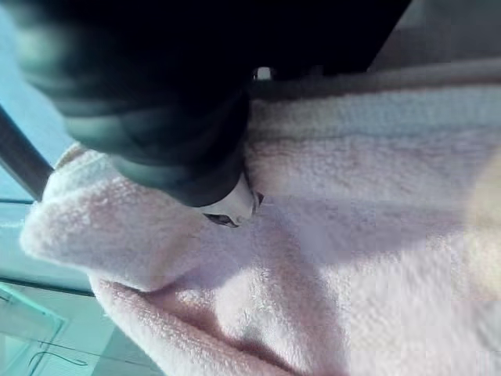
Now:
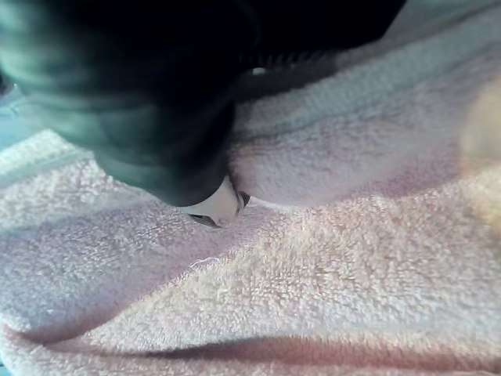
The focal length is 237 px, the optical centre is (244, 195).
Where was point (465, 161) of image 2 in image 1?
out of view
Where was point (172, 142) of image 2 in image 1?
on the gripper
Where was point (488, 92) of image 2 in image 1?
out of view
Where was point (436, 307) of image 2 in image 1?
out of view
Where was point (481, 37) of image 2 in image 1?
out of view
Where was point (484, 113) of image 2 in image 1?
out of view
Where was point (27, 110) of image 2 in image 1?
out of view
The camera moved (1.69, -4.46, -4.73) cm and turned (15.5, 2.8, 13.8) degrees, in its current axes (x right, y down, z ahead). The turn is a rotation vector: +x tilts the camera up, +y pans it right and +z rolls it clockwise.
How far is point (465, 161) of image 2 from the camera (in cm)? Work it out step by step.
In image 1: out of view, so can't triangulate
Depth by eye ≈ 10.7 cm
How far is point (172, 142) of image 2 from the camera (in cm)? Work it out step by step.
In image 1: it moves with the camera, so can't triangulate
Depth by eye ≈ 6.3 cm
